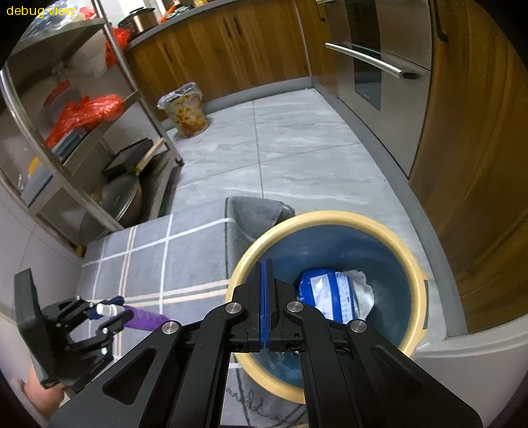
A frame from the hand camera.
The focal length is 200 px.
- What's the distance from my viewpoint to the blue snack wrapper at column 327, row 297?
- 13.7 in
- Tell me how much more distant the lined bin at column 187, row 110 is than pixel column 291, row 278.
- 23.9 in
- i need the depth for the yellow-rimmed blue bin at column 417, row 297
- 7.3 in
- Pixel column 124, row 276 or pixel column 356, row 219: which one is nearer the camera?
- pixel column 356, row 219
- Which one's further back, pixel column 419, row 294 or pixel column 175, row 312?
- pixel column 175, row 312
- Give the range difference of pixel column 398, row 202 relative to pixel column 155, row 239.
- 6.4 in
